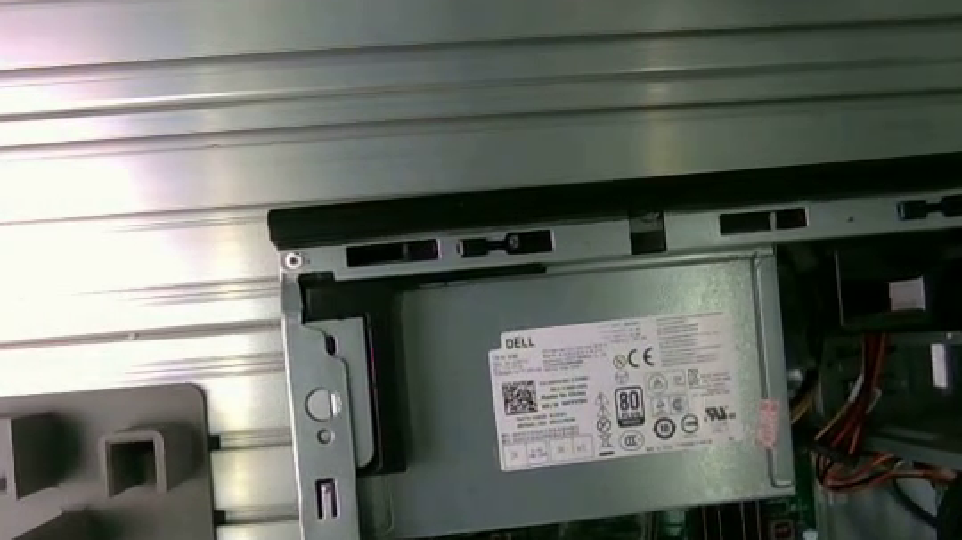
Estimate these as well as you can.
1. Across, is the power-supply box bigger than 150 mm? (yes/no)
No.
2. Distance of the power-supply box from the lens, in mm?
219
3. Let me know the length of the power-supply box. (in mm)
123
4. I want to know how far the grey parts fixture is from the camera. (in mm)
361
